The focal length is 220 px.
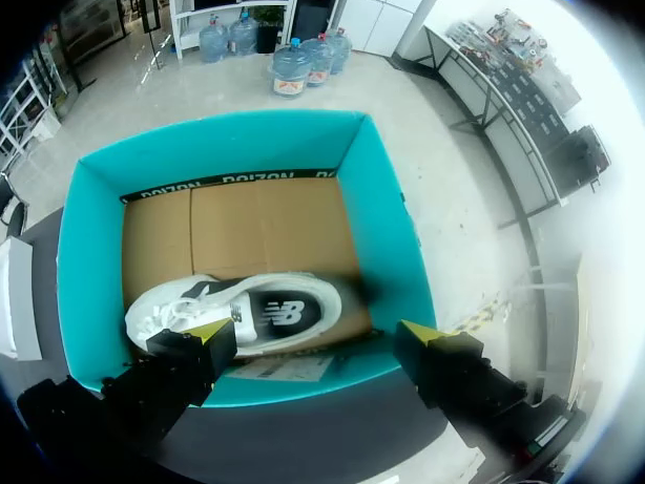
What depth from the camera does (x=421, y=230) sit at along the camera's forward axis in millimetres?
1368

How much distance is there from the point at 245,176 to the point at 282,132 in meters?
0.11

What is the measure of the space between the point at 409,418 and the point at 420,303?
284mm

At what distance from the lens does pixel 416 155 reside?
61.00 inches

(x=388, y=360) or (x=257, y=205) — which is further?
(x=257, y=205)

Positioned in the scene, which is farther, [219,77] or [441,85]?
[441,85]

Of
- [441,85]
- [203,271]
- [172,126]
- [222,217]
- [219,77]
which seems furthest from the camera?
[441,85]

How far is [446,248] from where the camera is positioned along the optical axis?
4.528ft

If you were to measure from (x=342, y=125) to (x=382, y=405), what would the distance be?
43.9cm

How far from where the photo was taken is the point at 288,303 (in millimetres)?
263

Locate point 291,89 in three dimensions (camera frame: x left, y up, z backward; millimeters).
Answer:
(224, 1126, -1351)

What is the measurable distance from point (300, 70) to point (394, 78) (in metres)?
1.31

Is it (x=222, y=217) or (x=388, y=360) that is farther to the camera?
(x=222, y=217)

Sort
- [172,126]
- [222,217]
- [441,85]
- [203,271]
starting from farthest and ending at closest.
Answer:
1. [441,85]
2. [222,217]
3. [203,271]
4. [172,126]

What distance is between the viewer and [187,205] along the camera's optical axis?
0.31 metres

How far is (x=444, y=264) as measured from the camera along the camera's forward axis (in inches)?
52.92

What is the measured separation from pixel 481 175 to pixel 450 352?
2375mm

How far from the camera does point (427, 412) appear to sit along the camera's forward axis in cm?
30.0

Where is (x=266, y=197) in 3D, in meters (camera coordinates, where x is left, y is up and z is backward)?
(0.090, 0.071, -0.344)

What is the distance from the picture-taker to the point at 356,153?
0.30 m

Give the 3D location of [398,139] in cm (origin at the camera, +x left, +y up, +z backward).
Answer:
(-60.7, 81.8, -155.9)

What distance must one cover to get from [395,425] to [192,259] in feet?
1.48

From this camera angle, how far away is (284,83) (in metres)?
1.29
